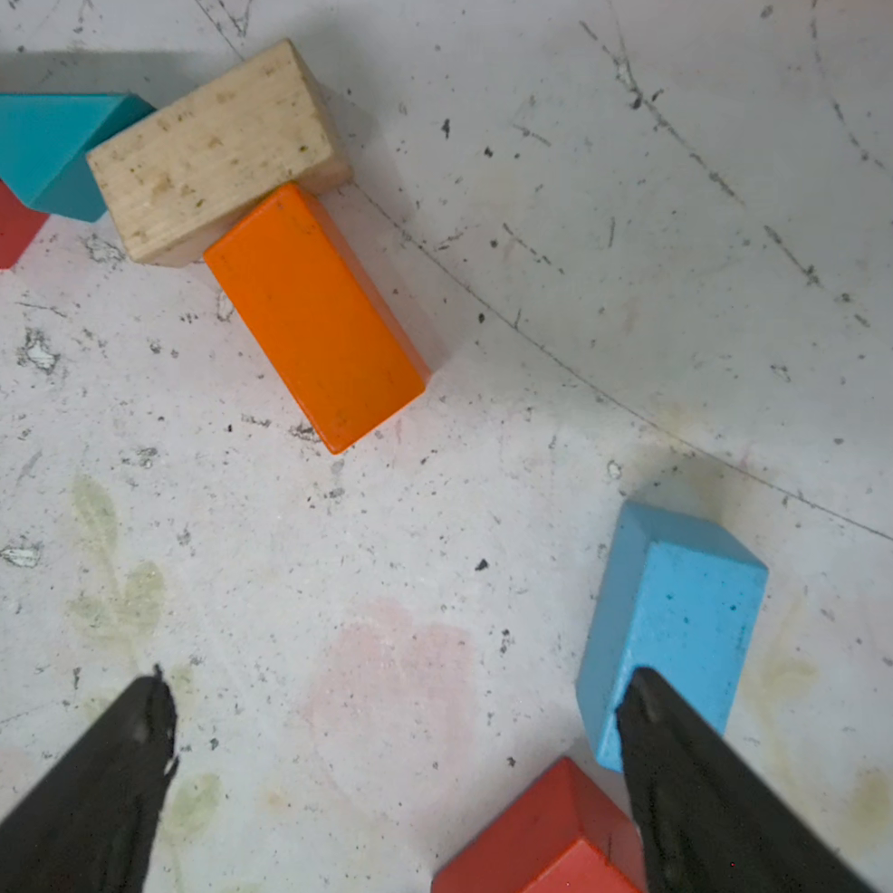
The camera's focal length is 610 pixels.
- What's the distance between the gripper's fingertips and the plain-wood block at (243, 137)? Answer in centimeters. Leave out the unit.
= 12.3
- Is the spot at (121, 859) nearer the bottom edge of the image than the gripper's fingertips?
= yes
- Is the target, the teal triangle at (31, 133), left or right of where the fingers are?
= left
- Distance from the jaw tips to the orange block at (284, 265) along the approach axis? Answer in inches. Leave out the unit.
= 3.3
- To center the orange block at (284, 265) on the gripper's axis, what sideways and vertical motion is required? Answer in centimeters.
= 2.7 to the left, then 4.0 up
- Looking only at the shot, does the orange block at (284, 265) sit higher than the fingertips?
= yes
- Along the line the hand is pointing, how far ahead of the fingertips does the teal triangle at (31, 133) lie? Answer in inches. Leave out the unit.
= 4.0
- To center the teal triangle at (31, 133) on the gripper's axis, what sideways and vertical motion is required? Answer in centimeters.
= 9.4 to the left, then 6.7 up
